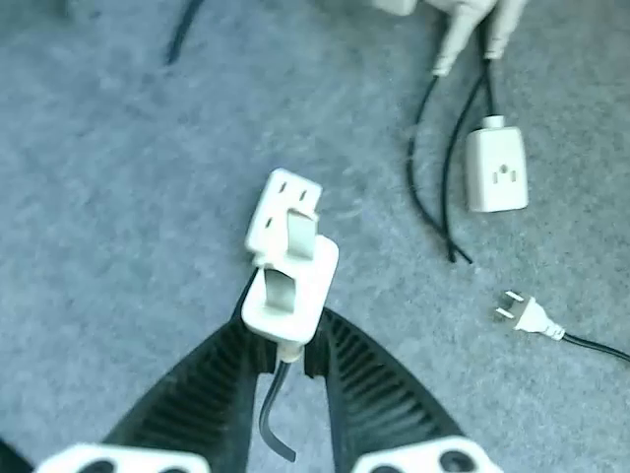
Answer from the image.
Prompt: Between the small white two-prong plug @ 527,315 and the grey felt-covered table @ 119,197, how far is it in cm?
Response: 25.5

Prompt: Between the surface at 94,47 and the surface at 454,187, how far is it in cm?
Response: 22.3

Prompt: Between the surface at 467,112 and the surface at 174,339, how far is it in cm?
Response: 22.4

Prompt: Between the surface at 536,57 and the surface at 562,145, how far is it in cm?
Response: 5.7

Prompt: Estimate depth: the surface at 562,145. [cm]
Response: 28.5

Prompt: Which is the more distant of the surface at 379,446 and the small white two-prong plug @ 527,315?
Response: small white two-prong plug @ 527,315

